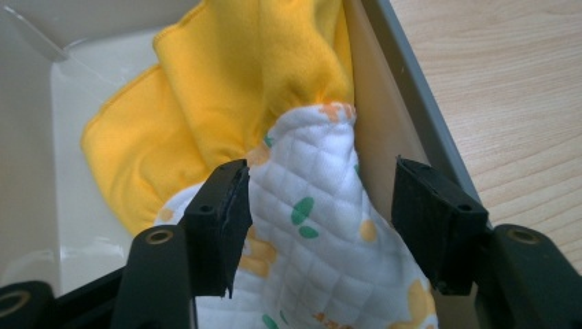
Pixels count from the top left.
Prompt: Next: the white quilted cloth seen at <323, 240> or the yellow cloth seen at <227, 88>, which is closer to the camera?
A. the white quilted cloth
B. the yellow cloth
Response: A

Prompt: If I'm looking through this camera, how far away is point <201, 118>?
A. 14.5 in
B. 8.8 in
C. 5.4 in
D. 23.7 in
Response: C

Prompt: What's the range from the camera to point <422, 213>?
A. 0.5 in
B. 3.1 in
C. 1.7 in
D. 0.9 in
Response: B

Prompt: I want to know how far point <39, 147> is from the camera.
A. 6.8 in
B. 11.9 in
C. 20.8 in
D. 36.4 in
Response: A

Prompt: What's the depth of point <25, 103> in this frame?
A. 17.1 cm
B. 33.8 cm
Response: A

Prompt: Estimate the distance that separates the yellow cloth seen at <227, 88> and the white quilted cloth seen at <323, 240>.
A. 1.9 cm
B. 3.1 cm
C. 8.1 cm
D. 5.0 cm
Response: C

